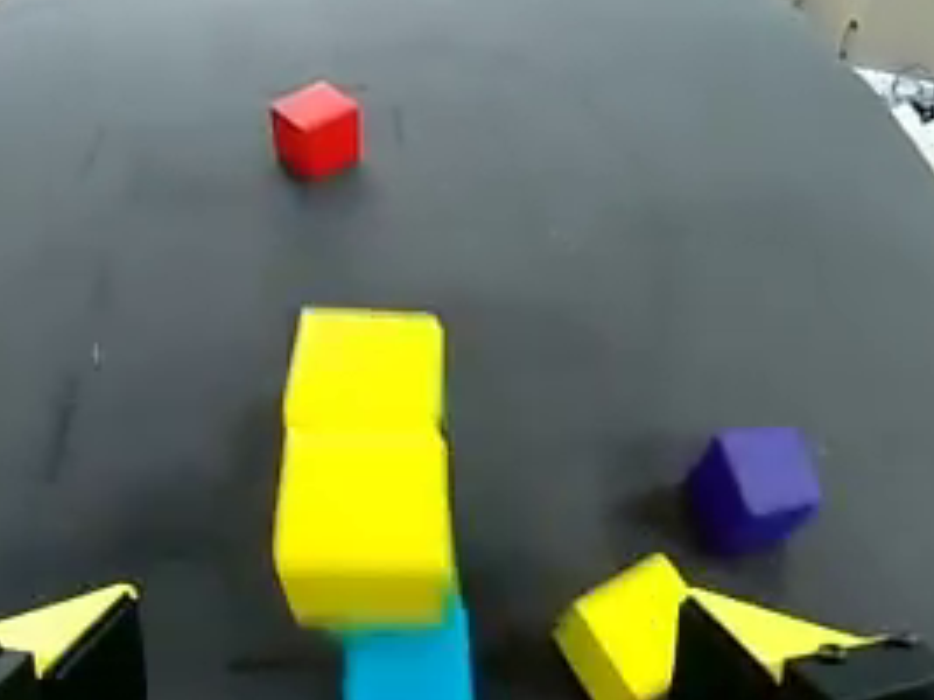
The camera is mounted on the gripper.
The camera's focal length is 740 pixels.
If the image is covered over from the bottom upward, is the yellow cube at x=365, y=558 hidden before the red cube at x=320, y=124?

yes

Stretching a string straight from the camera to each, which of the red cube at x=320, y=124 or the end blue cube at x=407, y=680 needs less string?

the end blue cube

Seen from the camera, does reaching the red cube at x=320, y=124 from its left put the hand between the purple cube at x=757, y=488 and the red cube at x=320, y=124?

no

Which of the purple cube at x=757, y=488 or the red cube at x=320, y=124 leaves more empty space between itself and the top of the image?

the purple cube

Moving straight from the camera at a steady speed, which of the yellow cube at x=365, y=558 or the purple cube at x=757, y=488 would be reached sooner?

the yellow cube

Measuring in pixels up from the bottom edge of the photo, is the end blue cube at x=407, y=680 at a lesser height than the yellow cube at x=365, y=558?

yes

